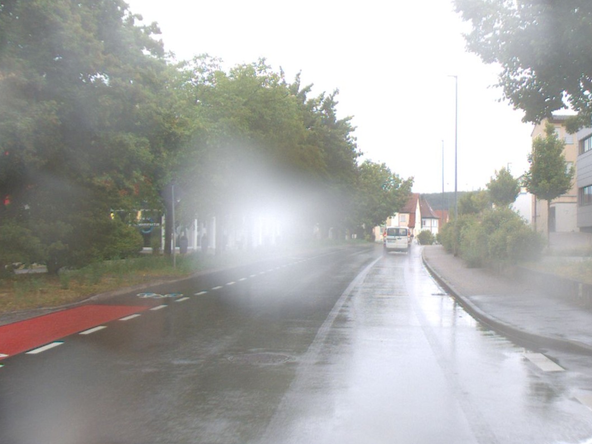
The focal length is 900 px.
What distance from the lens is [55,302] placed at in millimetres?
17345

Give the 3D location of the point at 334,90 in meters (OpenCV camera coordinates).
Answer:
(2.71, -8.70, 62.53)

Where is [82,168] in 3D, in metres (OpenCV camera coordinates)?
(-4.54, -1.09, 19.76)

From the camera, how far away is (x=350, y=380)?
9390mm

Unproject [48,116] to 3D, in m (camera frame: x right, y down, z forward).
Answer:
(-4.17, -1.71, 15.74)

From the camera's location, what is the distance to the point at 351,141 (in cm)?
6484

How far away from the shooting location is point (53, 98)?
17.8 metres

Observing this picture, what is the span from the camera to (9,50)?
1615 cm

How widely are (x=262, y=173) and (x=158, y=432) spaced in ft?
95.1

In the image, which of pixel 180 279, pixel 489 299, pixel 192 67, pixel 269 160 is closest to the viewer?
pixel 489 299

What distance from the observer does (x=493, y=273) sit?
29.1 m

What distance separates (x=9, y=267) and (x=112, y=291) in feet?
7.12

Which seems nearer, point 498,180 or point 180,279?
point 180,279

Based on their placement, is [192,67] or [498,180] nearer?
[192,67]

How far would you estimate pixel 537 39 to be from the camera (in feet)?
55.9

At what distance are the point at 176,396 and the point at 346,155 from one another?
57106 millimetres

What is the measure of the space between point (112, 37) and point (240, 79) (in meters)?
13.5

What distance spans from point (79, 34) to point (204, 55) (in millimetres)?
14617

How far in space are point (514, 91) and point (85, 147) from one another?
10.2 metres

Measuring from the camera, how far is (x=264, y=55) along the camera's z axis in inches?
1289

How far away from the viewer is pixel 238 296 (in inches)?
1686

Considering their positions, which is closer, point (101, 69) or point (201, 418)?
point (201, 418)

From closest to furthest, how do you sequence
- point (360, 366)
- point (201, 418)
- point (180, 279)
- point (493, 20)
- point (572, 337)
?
1. point (201, 418)
2. point (360, 366)
3. point (572, 337)
4. point (493, 20)
5. point (180, 279)
